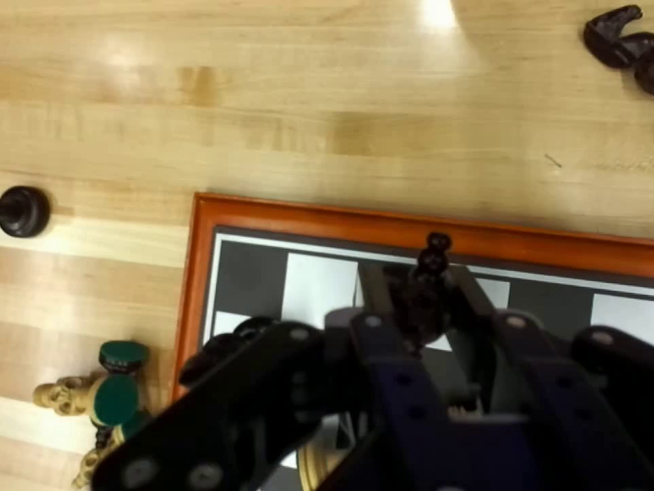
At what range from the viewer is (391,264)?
0.27m

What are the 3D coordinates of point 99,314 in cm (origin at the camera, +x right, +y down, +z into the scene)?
(-15.1, 4.6, 33.3)

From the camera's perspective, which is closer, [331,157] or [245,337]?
[245,337]

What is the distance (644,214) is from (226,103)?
0.25 metres

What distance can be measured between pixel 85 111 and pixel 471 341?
0.31 meters

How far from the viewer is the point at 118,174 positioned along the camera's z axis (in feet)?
1.09

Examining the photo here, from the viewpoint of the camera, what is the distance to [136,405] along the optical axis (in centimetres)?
30.2

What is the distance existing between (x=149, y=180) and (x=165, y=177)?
0.01m

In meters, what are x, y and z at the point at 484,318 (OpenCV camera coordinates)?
(0.042, 0.019, 0.133)

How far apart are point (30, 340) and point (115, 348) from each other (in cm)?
8.5

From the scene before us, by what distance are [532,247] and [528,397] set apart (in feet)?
0.59

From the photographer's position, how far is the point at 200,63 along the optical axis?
1.058 ft

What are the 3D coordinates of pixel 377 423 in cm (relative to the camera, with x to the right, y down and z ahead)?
(0.9, 3.2, 9.0)

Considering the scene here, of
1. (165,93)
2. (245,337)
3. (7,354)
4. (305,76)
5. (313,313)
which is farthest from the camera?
(7,354)

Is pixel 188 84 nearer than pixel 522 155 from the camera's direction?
No

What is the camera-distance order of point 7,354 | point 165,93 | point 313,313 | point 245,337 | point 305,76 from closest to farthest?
point 245,337
point 313,313
point 305,76
point 165,93
point 7,354

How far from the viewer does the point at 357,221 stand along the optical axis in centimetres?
27.9

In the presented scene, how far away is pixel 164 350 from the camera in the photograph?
0.32 meters

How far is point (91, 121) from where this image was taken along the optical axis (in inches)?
13.35

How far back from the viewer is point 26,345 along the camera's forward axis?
345 mm

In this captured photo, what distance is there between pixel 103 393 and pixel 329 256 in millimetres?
151

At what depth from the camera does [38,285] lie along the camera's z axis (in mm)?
345

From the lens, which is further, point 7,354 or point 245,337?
point 7,354
